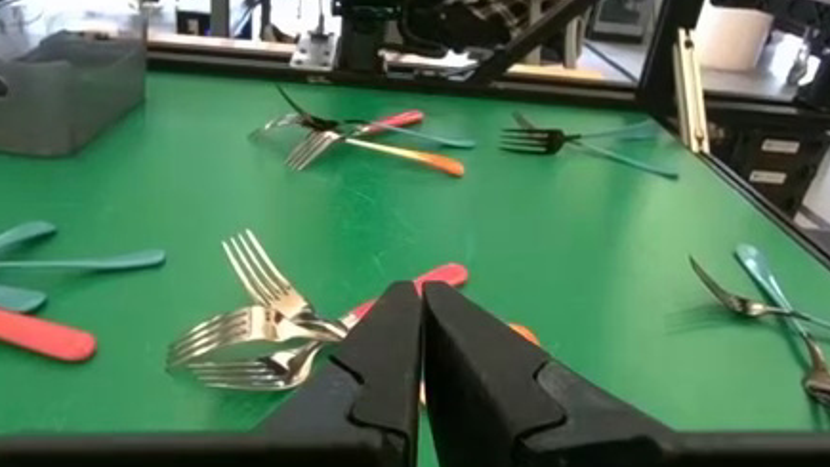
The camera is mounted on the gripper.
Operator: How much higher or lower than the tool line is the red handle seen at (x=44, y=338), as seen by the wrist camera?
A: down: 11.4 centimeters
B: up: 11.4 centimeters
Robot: A: down: 11.4 centimeters
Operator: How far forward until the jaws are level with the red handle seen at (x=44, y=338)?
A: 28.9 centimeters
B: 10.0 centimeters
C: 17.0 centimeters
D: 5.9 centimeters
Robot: C: 17.0 centimeters
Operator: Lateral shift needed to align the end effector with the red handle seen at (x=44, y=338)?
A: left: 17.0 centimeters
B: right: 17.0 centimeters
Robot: A: left: 17.0 centimeters
